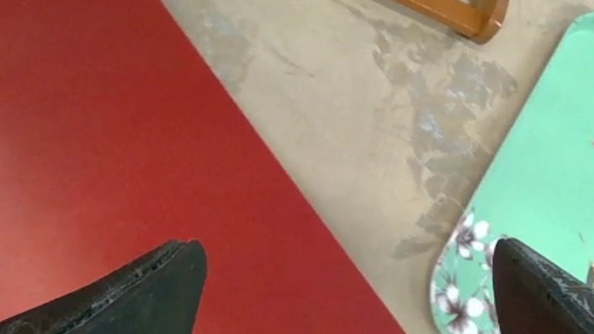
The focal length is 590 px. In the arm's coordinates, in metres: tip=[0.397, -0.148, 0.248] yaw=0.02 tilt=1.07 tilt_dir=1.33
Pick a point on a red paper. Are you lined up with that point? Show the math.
Red paper: pixel (22, 140)
Where the gripper would land if it went straight down: (224, 249)
Gap right in the picture ≈ -0.086 m
Gap up in the picture ≈ 0.043 m
Picture right, in the arm's axes = (cos(yaw), sin(yaw)) = (cos(0.02), sin(0.02)) = (1.000, 0.020)
Picture up, in the arm's axes = (-sin(yaw), cos(yaw)) = (-0.020, 1.000)
Move = gap right × picture right + gap up × picture up = -0.086 × (1.000, 0.020) + 0.043 × (-0.020, 1.000) = (-0.087, 0.041) m
Goal = tip + move = (0.397, -0.148) + (-0.087, 0.041) = (0.310, -0.107) m
Distance to move = √((-0.087)² + 0.041²) = 0.096 m
Lined up (within 0.02 m)? 0.096 ≥ 0.02, so no
